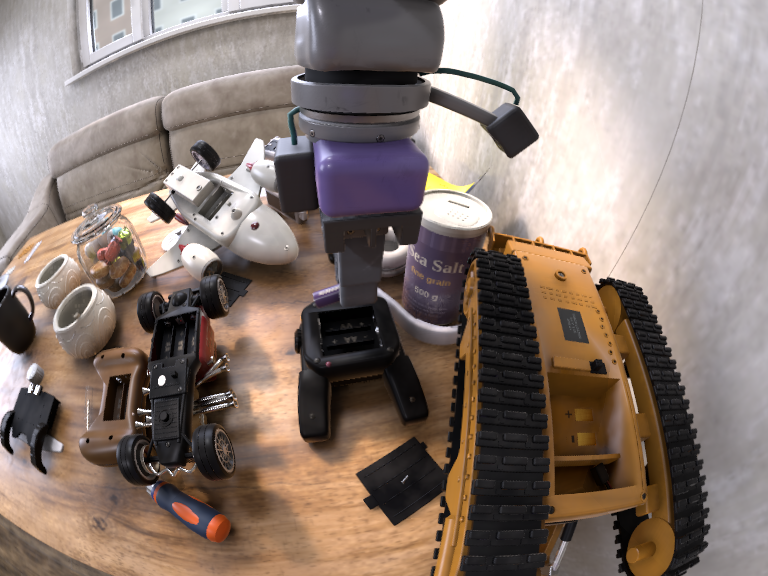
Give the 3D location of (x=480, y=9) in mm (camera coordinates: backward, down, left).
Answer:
(-408, -603, -209)

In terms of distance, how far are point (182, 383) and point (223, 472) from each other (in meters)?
0.084

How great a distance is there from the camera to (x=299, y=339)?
0.864ft

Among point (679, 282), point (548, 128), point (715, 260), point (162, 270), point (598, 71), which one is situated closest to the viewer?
point (715, 260)

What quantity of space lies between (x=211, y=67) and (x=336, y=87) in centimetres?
154.6

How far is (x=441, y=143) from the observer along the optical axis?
0.761 m

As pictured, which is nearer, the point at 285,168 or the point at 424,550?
the point at 285,168

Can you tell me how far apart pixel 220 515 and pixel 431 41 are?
0.324 m

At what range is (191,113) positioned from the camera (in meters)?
0.891

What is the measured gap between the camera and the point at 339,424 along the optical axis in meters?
0.244

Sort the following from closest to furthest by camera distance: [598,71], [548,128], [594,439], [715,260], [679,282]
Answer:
[594,439] → [715,260] → [679,282] → [598,71] → [548,128]

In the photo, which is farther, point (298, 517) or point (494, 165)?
point (494, 165)

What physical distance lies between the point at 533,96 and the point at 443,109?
0.379m

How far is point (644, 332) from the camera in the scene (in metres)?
0.136

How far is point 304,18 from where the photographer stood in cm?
8.1

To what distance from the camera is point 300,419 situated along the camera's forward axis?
22.1 cm

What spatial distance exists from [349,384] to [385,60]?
10.25 inches

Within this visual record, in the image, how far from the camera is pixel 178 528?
0.148m

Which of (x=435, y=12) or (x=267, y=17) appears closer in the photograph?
(x=435, y=12)

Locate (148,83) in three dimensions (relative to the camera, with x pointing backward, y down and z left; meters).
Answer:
(-0.883, -1.033, 1.190)

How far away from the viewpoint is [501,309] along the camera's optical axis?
0.147 metres

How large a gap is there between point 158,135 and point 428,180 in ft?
4.038

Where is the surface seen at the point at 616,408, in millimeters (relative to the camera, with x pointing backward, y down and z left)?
(-124, 71, -136)
